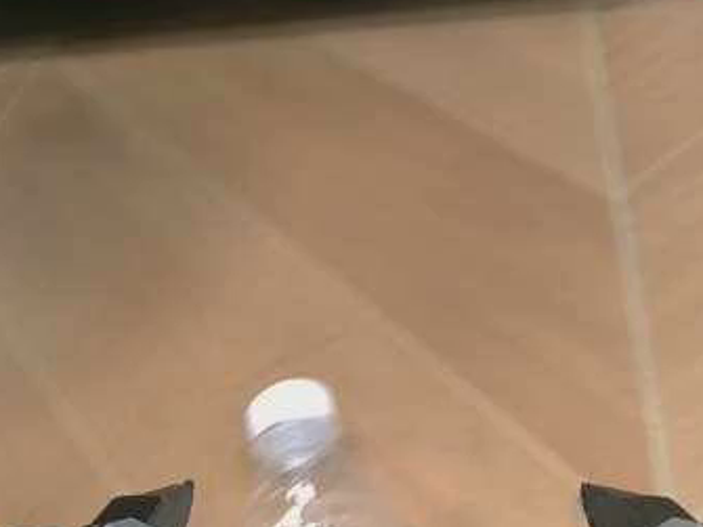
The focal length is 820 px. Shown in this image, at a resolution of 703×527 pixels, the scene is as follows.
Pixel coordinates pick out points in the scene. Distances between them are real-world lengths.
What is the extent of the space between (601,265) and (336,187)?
15.4 centimetres

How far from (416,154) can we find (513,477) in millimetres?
222

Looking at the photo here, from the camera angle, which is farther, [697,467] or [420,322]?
[420,322]

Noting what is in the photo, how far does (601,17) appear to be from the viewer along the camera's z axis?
1.856 feet

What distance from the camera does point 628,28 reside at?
0.550 metres

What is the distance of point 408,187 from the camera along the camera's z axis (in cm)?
46.1

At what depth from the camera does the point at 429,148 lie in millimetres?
485

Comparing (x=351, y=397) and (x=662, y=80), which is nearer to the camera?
(x=351, y=397)

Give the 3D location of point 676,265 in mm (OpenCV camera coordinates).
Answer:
(154, 1, 390)

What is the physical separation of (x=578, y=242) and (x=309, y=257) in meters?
0.136

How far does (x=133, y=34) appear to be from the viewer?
2.116 feet

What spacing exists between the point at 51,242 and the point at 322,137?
0.561ft

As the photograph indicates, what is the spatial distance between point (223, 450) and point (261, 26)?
377 mm

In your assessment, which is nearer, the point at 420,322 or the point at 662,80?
the point at 420,322

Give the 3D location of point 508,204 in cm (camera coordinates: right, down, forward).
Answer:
(8.3, -3.1, 43.9)

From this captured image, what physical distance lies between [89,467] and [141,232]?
0.514 feet

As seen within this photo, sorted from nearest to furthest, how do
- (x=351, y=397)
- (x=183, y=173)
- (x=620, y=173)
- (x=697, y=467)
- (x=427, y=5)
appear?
(x=697, y=467)
(x=351, y=397)
(x=620, y=173)
(x=183, y=173)
(x=427, y=5)

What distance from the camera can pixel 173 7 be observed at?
668 millimetres

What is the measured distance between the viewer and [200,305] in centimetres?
41.5

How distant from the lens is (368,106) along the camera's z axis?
1.723 feet

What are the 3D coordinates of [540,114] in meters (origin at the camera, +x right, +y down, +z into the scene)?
(0.112, -0.088, 0.494)

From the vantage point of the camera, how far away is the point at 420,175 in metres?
0.467

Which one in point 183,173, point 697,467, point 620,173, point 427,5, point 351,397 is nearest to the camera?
point 697,467
